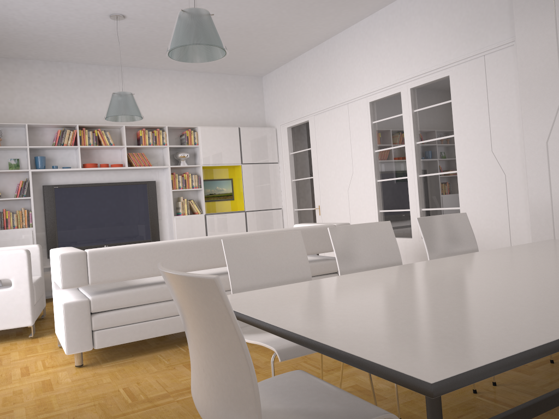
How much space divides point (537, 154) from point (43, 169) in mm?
6211

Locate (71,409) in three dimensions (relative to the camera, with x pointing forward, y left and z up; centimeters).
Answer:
(276, 118, -120)

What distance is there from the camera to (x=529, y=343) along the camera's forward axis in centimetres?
110

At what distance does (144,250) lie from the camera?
12.2 ft

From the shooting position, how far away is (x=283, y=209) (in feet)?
28.7

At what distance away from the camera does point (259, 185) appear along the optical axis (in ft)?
28.1

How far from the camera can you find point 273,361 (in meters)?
2.04

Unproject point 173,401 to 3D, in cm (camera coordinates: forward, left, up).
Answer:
(277, 61, -116)

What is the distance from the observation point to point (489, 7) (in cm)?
491

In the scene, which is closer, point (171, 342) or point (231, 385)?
point (231, 385)

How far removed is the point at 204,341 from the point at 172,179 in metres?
6.78

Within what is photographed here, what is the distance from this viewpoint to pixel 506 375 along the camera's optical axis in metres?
2.78

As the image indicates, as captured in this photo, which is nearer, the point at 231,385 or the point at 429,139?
the point at 231,385

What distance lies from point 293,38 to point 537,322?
21.2 feet

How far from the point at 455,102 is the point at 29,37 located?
5.39 meters

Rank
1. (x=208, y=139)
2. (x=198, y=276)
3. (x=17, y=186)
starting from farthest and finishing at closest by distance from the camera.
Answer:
(x=208, y=139) > (x=17, y=186) > (x=198, y=276)

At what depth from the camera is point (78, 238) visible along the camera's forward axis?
725 centimetres

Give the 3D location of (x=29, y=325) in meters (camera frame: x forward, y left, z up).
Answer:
(4.48, 2.31, -1.17)

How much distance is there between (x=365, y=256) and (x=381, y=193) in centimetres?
380

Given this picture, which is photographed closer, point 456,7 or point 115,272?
point 115,272

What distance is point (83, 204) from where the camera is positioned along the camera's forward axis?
730 centimetres

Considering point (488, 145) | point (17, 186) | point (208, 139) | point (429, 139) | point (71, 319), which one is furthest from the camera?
point (208, 139)

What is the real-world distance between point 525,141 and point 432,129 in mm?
1342
